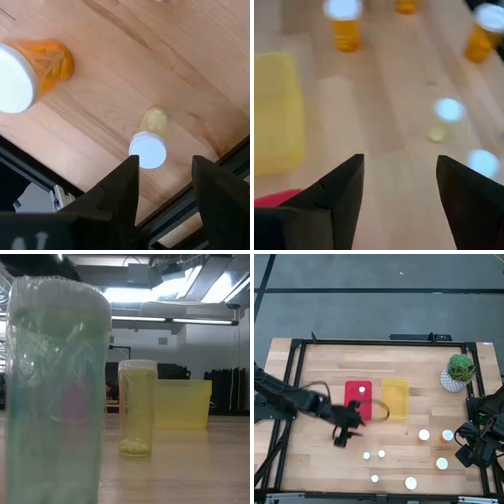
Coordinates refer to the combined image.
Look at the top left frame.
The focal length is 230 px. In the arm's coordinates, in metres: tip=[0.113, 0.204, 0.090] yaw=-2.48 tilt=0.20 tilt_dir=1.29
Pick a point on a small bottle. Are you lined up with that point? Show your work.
Small bottle: pixel (148, 149)
Where the gripper would land: (177, 95)
Gap right in the image: about -0.016 m
Gap up in the image: about -0.017 m
Image right, in the arm's axes = (cos(yaw), sin(yaw)) = (cos(-2.48), sin(-2.48)) = (-0.789, -0.614)
Image up, in the arm's axes = (-sin(yaw), cos(yaw)) = (0.614, -0.789)
Move = gap right * image right + gap up * image up = -0.016 * (-0.789, -0.614) + (-0.017) * (0.614, -0.789) = (0.002, 0.023) m
New position = tip + move = (0.113, 0.204) + (0.002, 0.023) = (0.115, 0.227) m
Distance to move = sqrt(0.002^2 + 0.023^2) = 0.023 m
Lined up (within 0.02 m)? 0.023 >= 0.02, so no
